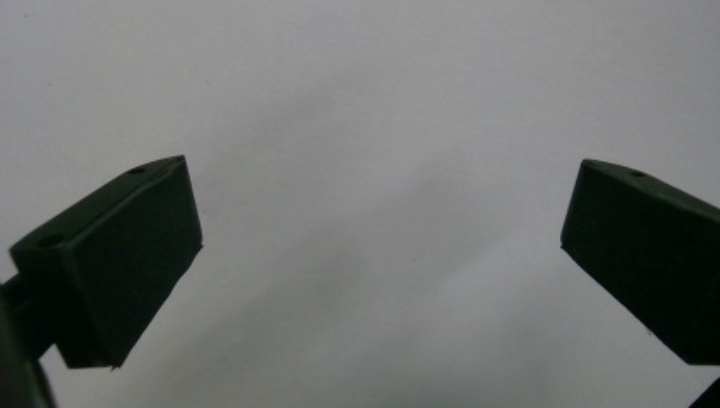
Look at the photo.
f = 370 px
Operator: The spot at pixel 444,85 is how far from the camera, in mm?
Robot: Maybe 189 mm.
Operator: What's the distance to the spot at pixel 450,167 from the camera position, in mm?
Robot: Roughly 171 mm from the viewpoint.
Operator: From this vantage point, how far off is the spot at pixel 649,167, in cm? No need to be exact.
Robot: I'd say 18 cm.
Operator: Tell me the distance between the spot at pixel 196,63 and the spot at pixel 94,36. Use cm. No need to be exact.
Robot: Estimated: 6 cm.
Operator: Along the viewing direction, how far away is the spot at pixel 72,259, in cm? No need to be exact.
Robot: It's about 5 cm away.
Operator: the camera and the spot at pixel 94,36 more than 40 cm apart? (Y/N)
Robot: N.
